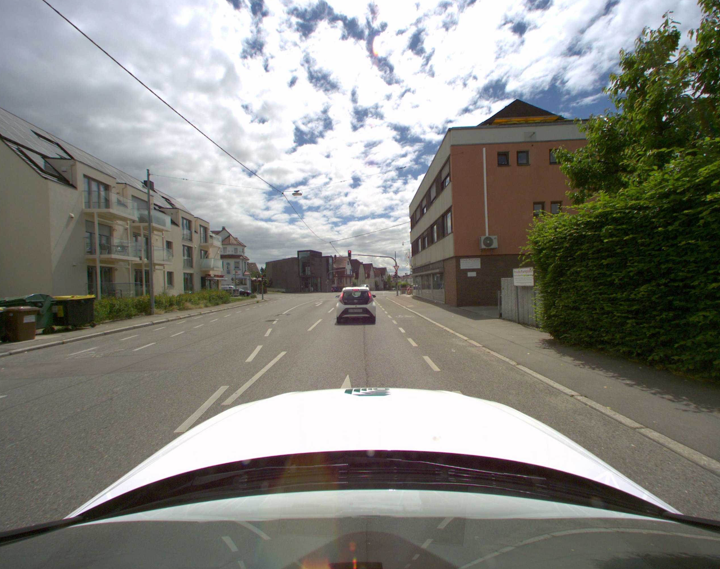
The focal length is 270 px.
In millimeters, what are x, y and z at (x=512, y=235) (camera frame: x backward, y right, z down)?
(-15927, 8955, -2855)

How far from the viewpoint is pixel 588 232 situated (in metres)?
5.04

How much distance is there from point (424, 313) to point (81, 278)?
20052 mm

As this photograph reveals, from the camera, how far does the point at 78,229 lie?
53.6 feet

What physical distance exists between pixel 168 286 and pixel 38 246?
10.4 metres

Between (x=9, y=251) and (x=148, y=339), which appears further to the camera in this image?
(x=9, y=251)

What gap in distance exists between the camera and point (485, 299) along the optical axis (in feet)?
52.9

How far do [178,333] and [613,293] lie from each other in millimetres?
12244

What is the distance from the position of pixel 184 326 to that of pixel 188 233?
70.0ft

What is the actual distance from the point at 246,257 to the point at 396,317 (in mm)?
54167

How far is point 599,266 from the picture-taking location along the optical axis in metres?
5.06

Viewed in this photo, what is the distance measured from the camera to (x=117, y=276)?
19121 mm

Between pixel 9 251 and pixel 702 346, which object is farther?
pixel 9 251

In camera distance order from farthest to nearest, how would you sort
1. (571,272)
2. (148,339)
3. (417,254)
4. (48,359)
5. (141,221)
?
(417,254) → (141,221) → (148,339) → (48,359) → (571,272)

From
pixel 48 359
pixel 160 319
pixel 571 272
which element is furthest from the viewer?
pixel 160 319

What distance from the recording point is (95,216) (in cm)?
1663

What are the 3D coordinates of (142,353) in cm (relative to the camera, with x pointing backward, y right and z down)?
(-695, -544, 171)

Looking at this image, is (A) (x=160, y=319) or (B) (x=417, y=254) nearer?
(A) (x=160, y=319)

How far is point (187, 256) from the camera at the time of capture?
29.0m

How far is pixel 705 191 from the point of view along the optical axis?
133 inches

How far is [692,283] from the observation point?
362 centimetres

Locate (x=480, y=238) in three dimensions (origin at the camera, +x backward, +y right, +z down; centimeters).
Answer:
(-1583, 701, -265)

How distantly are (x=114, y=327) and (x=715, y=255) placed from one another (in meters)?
16.8
